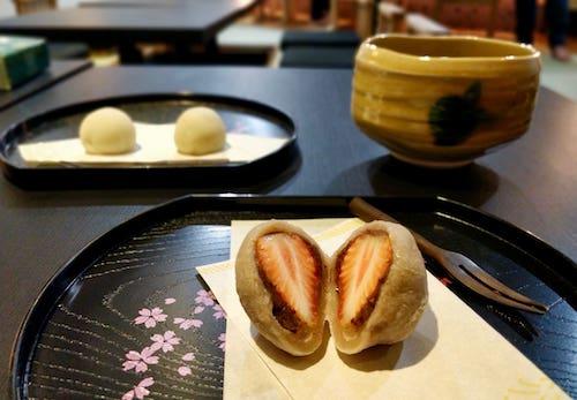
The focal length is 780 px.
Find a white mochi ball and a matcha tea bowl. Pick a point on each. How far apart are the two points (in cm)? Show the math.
White mochi ball: pixel (107, 131), depth ≈ 47.9 cm
Matcha tea bowl: pixel (443, 95), depth ≈ 42.4 cm
Difference across the image ≈ 19.5 cm
Depth difference = 47.9 − 42.4 = 5.5 cm
Straight-line distance = √(difference across the image² + depth difference²) = √(19.5² + 5.5²) = 20.3 cm
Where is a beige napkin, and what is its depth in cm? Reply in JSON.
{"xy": [150, 150], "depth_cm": 48.9}
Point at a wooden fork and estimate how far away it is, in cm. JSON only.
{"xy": [457, 264], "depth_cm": 37.5}
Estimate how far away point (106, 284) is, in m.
0.37
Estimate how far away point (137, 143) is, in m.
0.50
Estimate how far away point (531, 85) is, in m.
0.43
